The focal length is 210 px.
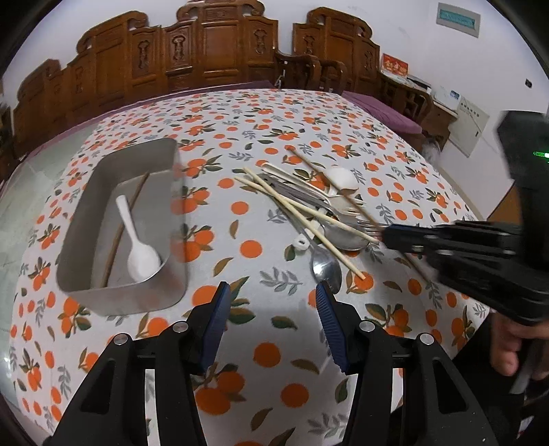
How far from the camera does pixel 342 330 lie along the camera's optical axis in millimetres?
74

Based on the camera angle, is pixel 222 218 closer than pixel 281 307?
No

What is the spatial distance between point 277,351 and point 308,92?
2.474 ft

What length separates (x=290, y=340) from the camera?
0.155 metres

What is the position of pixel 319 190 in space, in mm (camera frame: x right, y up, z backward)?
(55, 52, -250)

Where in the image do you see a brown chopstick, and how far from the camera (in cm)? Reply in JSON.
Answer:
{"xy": [120, 233], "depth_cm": 19.7}

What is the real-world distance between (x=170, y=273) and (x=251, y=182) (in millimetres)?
164

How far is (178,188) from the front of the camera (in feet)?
0.709

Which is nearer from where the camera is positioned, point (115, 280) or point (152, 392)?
point (152, 392)

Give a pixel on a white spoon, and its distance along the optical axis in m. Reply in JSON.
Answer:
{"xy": [137, 247], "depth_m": 0.183}

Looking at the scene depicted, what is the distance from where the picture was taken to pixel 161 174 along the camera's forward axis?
26.5 centimetres

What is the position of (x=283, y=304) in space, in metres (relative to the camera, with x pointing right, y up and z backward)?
(0.008, -0.061, -0.174)

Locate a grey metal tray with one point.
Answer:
(86, 213)

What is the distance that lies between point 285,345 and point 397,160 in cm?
40.3

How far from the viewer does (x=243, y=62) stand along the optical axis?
93.4 cm

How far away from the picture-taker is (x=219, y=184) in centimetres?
26.0

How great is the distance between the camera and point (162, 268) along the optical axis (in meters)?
0.127

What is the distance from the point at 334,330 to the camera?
0.080 m

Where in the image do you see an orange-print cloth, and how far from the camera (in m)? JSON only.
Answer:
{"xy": [240, 137], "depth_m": 0.343}

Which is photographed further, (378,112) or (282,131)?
(378,112)

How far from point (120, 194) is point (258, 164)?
0.676 feet
